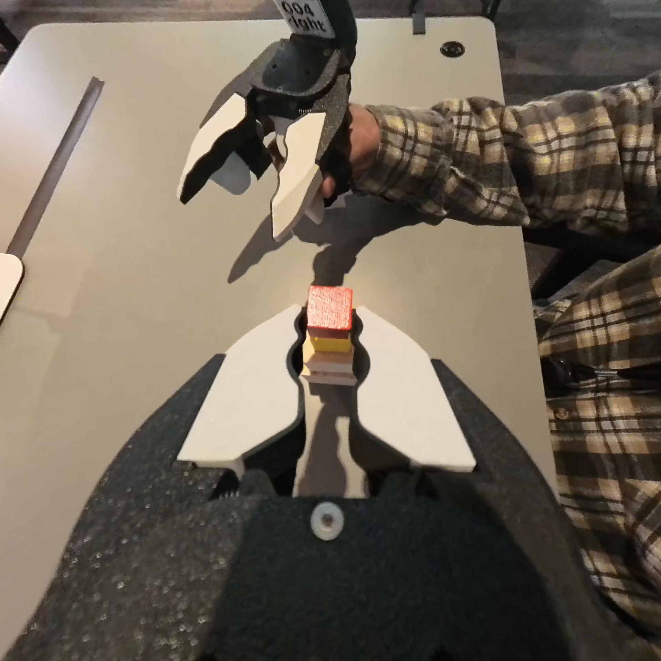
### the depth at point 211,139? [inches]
Around 8.3in.

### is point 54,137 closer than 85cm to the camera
Yes.

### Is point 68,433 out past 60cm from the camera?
No.

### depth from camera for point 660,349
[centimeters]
Around 23.7cm.

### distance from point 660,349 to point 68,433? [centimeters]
Around 54.1cm.

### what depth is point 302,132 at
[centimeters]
Around 19.4cm.

